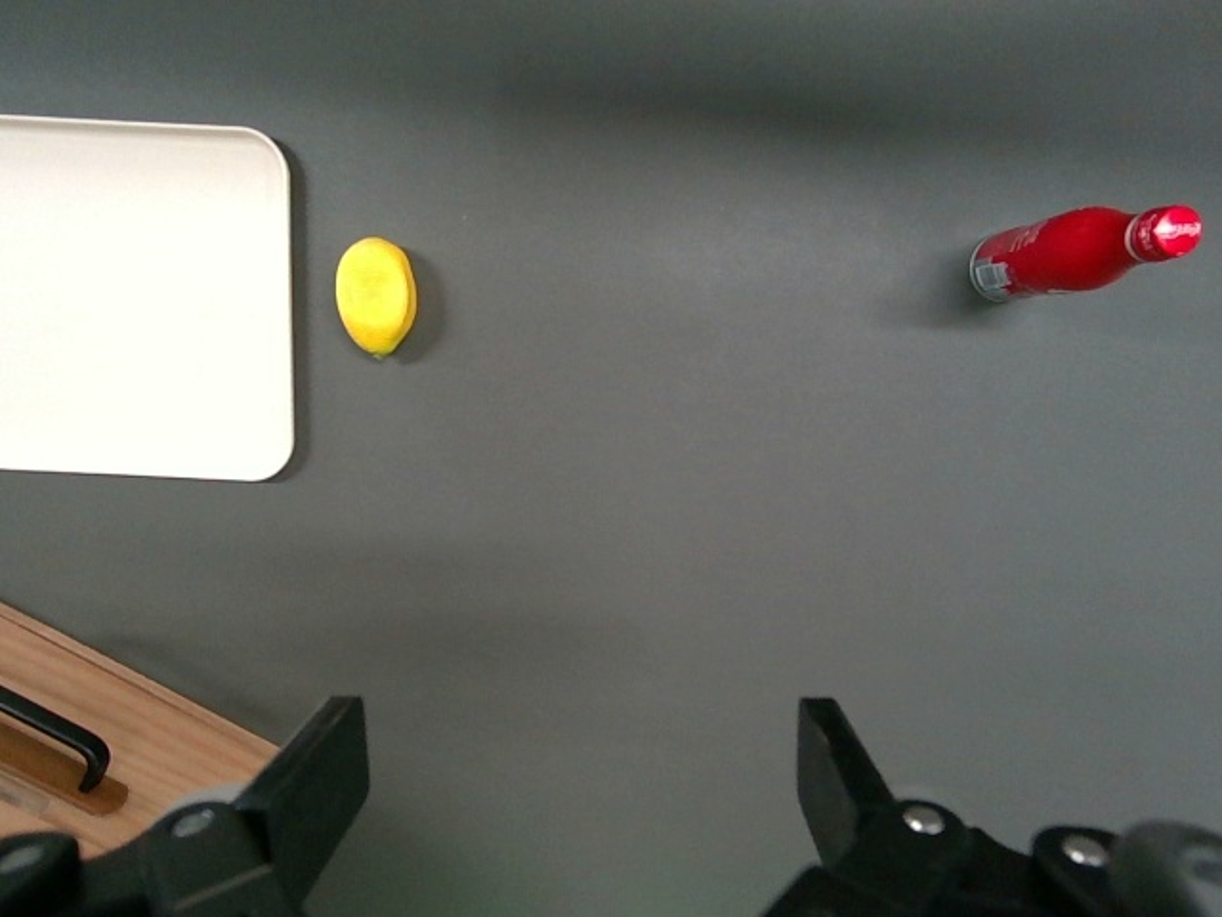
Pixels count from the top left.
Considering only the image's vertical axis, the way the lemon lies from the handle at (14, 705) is up.
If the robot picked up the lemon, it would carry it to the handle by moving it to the left in the frame.
